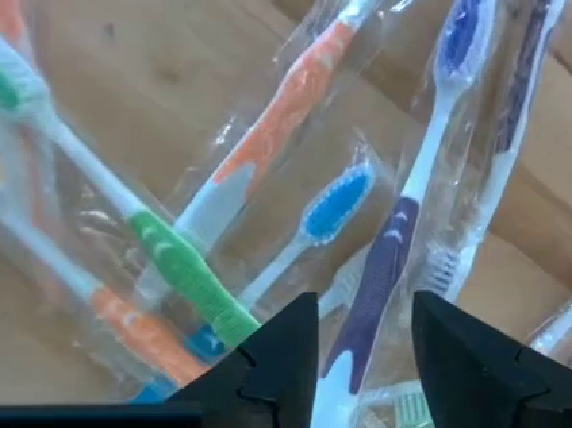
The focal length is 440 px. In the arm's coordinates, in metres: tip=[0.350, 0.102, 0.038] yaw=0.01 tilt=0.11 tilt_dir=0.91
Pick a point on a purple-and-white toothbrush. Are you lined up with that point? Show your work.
Purple-and-white toothbrush: pixel (379, 257)
Going straight down, the gripper lands at: (362, 277)
Error right in the image: about 0.006 m
Error up in the image: about 0.006 m
Image right, in the arm's axes = (cos(yaw), sin(yaw)) = (cos(0.01), sin(0.01)) = (1.000, 0.010)
Image up, in the arm's axes = (-sin(yaw), cos(yaw)) = (-0.010, 1.000)
Move = error right * image right + error up * image up = 0.006 * (1.000, 0.010) + 0.006 * (-0.010, 1.000) = (0.006, 0.006) m
Goal = tip + move = (0.350, 0.102) + (0.006, 0.006) = (0.356, 0.108) m
Distance to move = sqrt(0.006^2 + 0.006^2) = 0.008 m
Lined up (within 0.02 m)? 0.008 < 0.02, so yes
